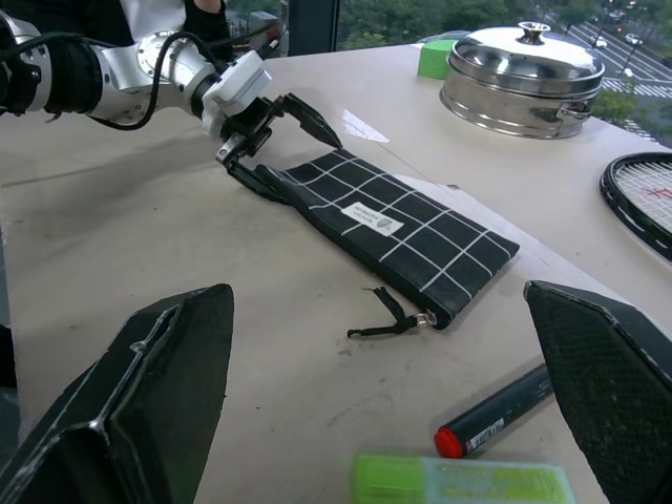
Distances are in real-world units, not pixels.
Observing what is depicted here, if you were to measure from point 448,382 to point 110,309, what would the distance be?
226 millimetres

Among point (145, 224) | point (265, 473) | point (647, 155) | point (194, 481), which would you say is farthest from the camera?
point (647, 155)

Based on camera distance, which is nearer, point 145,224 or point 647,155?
point 145,224

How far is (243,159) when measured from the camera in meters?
0.426

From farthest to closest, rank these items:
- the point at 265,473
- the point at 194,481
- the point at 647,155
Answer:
the point at 647,155
the point at 265,473
the point at 194,481

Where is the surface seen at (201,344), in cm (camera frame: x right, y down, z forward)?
(-2.4, 1.7, 7.8)

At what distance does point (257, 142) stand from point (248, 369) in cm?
22.0

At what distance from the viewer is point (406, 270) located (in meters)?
0.306

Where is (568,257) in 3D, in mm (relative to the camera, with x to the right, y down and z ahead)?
(210, 4, 360)

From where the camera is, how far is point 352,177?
40.4 centimetres

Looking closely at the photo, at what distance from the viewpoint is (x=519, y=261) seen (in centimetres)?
35.0

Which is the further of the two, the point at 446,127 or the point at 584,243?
the point at 446,127

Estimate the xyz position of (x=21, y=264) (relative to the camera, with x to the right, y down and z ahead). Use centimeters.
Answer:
(-23.0, 0.8, 30.6)

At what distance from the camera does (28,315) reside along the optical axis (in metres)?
0.272

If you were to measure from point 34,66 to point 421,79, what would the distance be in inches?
22.05

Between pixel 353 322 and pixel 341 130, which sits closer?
pixel 353 322

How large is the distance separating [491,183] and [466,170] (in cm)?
3.3

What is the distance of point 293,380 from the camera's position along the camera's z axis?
0.242 m

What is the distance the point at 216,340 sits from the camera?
0.288ft

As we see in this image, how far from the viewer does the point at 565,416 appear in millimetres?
85

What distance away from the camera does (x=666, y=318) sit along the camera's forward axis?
309 mm

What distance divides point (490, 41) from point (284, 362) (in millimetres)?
521

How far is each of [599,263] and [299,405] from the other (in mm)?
292
